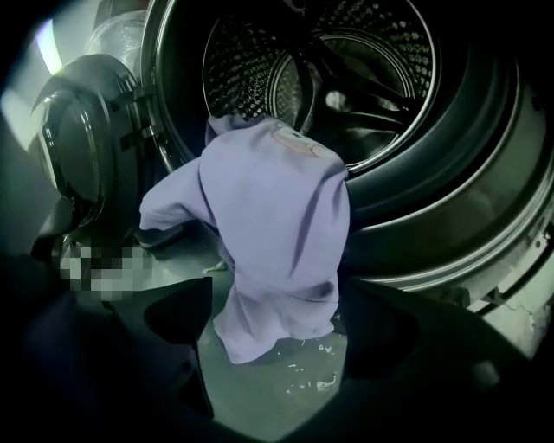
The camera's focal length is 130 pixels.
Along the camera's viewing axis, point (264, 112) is 16.6 inches out.
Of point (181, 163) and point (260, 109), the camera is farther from point (260, 109).
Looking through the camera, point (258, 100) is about 14.9 inches away.
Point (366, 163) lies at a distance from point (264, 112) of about 16.9 inches.
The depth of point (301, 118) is 15.9 inches.
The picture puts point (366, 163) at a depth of 15.1 inches.
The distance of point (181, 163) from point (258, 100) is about 15.8 inches.
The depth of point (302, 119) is 15.9 inches.
